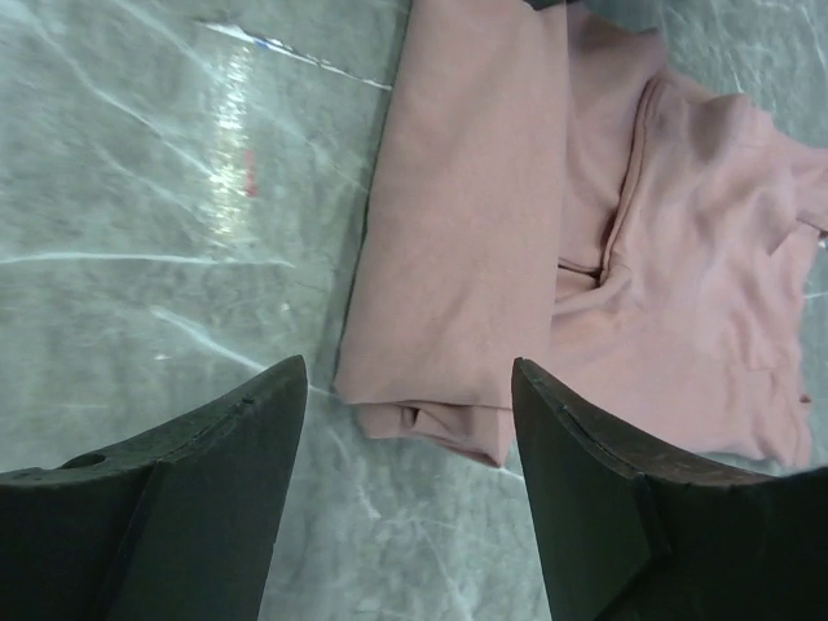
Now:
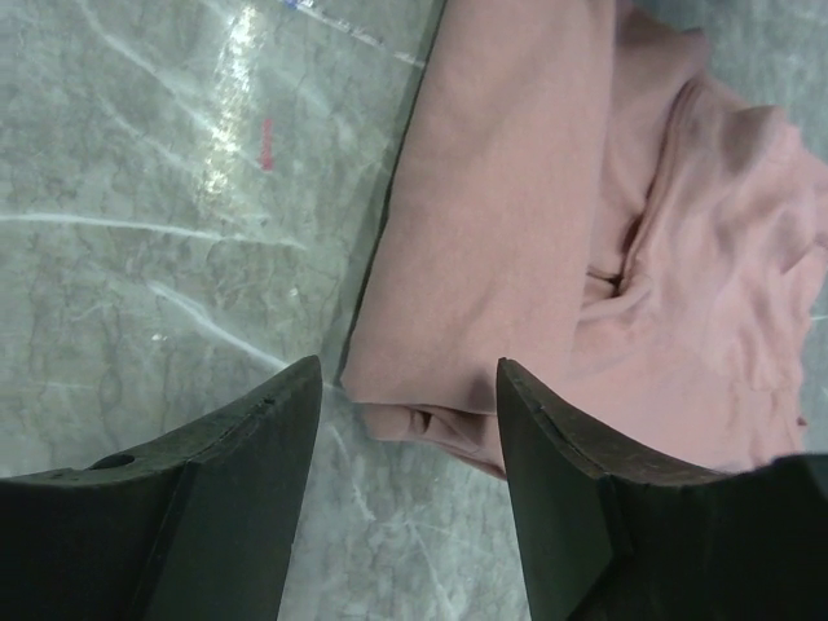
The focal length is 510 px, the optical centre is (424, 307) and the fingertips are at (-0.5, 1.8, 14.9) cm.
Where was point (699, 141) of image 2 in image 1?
[667, 134]
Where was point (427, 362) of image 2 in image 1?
[411, 361]
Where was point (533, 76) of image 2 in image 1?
[491, 90]
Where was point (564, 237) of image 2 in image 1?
[532, 235]
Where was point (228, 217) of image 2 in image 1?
[218, 243]
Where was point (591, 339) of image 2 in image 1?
[577, 330]
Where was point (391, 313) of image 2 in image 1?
[374, 318]
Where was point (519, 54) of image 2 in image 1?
[476, 70]
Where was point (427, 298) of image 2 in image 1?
[407, 301]
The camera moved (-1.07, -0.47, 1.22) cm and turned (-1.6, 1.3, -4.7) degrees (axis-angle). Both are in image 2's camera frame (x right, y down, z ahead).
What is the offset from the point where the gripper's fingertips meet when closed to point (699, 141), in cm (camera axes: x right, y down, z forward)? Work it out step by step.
Match in image 1: (667, 134)
Lens distortion: small
Without the rotation = (667, 134) rotated by (1.6, -1.3, 4.7) degrees = (669, 140)
Shift in x = 669 - 699 = -30 px
Pixels from centre = 669 - 424 = 245 px
Depth = (focal length × move right - pixels from centre × move ahead) / shift = (510 × (-1.07) - 245 × 1.22) / (-30) = (-545.7 - 298.9) / (-30) = -844.6 / (-30) = 28.2 cm
Right of the camera ≈ 15.4 cm
Down from the camera ≈ -9.3 cm
From the fingertips = (right, down, depth) - fingertips = (15.4, -9.3, 28.2) - (-0.5, 1.8, 14.9) = (15.9, -11.1, 13.3) cm
Between the fingers? no
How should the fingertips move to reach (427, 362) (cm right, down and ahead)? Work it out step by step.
Match in image 1: (411, 361)
Lens distortion: small
Without the rotation = (411, 361) rotated by (1.6, -1.3, 4.7) degrees = (396, 345)
Shift in x = 396 - 427 = -31 px
Pixels from centre = 396 - 424 = -28 px
Depth = (focal length × move right - pixels from centre × move ahead) / shift = (510 × (-1.07) - (-28) × 1.22) / (-31) = (-545.7 - (-34.16)) / (-31) = -511.54 / (-31) = 16.5 cm
Right of the camera = (x - centre x) × depth / focal length = (427 - 424) × 16.5 / 510 = 0.1 cm
Down from the camera = (y - centre y) × depth / focal length = (362 - 307) × 16.5 / 510 = 1.8 cm
From the fingertips = (right, down, depth) - fingertips = (0.1, 1.8, 16.5) - (-0.5, 1.8, 14.9) = (0.6, 0.0, 1.6) cm
Between the fingers? maybe
